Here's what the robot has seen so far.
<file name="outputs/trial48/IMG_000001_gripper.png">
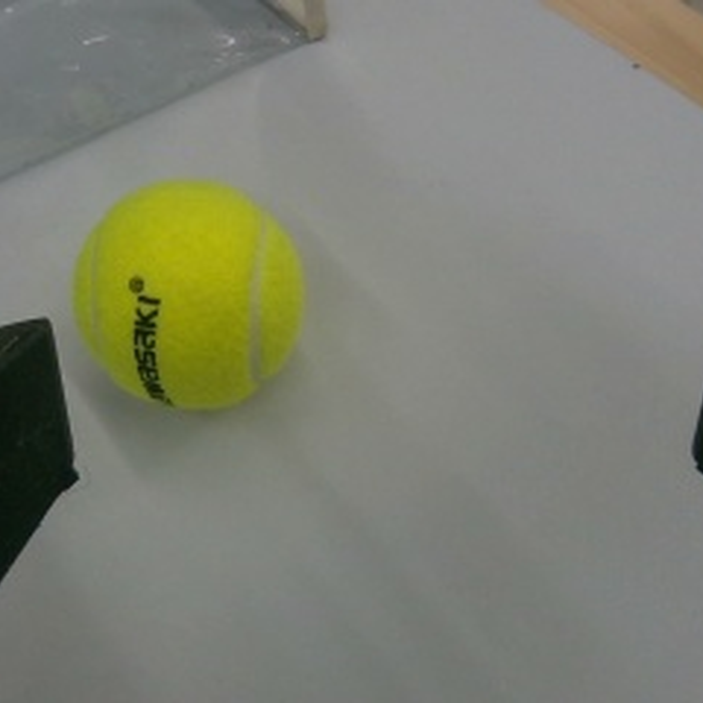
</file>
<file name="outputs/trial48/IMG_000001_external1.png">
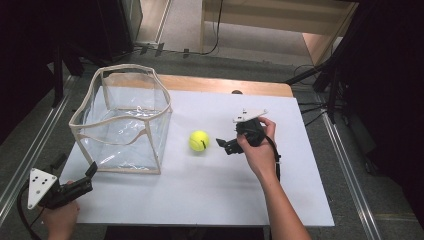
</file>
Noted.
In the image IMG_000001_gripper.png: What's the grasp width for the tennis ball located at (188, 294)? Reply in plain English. 6.2 cm
